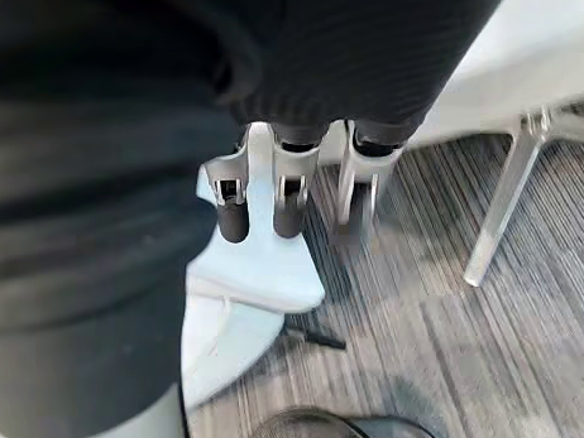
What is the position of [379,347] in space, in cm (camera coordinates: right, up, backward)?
(14.5, -21.5, -62.7)

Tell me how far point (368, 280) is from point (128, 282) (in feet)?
2.14

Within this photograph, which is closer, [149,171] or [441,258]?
[149,171]

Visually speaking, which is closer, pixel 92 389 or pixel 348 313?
pixel 92 389

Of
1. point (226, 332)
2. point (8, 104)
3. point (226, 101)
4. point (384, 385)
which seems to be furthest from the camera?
point (384, 385)

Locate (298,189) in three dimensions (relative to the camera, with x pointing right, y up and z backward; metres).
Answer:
(0.002, 0.011, -0.148)

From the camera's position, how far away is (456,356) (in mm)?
555

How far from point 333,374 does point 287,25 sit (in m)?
0.68

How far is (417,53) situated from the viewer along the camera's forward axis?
2.63 inches

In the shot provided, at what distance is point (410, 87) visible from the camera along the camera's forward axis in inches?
2.91

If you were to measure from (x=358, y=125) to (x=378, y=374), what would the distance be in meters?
0.60

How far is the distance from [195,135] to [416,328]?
0.61 metres

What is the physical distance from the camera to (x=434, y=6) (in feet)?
0.19

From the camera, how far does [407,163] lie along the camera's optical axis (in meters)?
0.70

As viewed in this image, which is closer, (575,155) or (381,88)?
(381,88)

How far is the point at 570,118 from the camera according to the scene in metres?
0.51

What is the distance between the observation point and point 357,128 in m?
0.10

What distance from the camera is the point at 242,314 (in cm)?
45.7

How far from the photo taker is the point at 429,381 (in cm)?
56.4

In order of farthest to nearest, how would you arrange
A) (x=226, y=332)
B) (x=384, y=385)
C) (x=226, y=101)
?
(x=384, y=385)
(x=226, y=332)
(x=226, y=101)

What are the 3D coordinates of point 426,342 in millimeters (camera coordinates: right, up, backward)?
(206, -191, -586)

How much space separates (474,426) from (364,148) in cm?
54.7

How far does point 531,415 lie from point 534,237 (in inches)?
9.22
